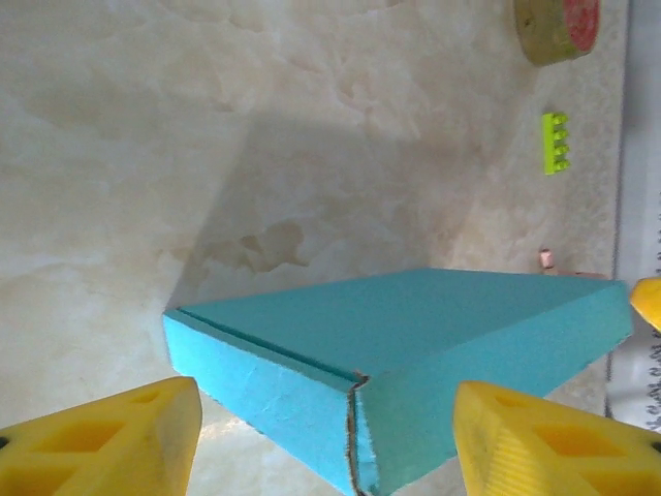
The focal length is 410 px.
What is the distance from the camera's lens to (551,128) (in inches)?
16.65

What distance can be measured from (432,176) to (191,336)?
0.22m

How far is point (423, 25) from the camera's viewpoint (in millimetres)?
297

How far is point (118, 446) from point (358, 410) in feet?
0.18

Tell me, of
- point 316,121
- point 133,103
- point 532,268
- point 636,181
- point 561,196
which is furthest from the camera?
point 636,181

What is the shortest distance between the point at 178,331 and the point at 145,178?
0.07 metres

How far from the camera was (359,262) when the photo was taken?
269mm

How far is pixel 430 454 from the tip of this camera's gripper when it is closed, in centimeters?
4.1

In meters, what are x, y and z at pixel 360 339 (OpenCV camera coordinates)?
(0.012, 0.028, 0.131)

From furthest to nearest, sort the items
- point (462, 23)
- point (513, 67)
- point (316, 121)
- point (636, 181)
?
point (636, 181), point (513, 67), point (462, 23), point (316, 121)

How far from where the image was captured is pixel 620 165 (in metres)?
0.65

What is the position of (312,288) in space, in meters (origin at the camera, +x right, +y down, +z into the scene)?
(-0.006, 0.021, 0.234)

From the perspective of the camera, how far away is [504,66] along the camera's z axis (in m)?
0.37

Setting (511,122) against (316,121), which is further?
(511,122)

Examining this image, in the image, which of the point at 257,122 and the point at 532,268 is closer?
the point at 257,122

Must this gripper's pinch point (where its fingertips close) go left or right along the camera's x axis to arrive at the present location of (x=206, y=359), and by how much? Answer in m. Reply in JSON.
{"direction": "left", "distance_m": 0.046}

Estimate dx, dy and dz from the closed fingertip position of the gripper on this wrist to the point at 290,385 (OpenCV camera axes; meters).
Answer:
(-0.010, 0.003, 0.020)

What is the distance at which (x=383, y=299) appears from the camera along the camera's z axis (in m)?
0.20

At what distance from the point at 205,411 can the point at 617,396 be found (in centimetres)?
71.2

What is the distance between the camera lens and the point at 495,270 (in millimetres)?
381

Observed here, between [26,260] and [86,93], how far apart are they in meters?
0.07

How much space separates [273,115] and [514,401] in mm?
188

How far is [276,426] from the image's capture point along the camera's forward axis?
0.12 meters

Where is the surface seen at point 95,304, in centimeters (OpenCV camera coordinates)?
(-9.7, 2.3, 17.2)

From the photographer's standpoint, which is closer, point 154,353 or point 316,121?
point 154,353

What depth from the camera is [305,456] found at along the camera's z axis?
11.3 cm

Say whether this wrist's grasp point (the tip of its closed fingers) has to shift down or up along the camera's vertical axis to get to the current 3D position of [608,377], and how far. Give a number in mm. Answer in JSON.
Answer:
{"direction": "down", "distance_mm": 172}
